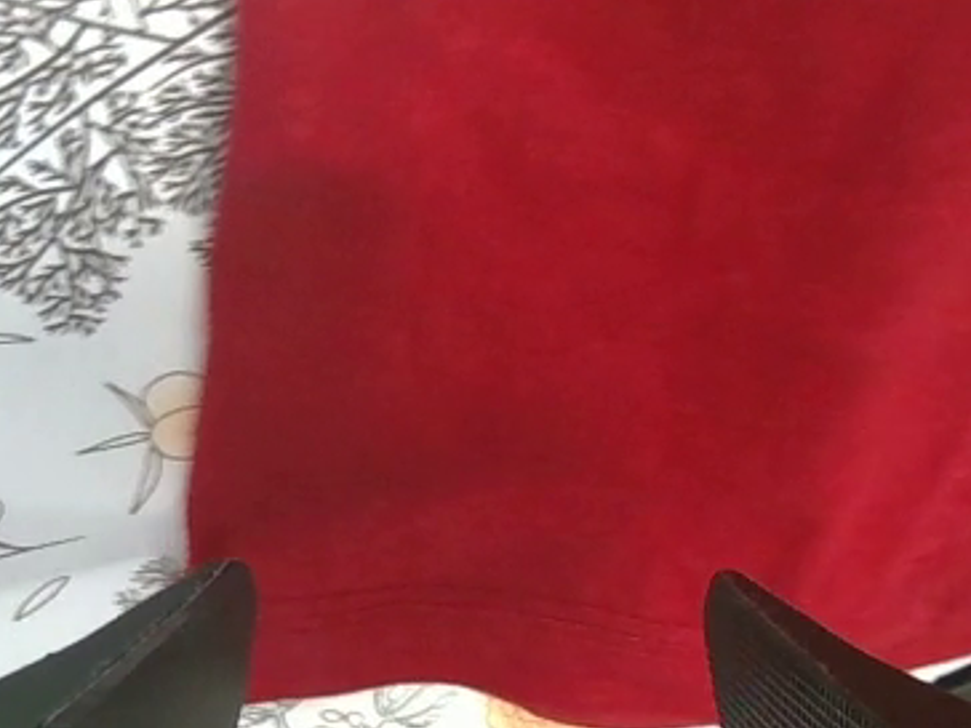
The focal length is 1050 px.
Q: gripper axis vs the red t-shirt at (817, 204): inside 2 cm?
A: No
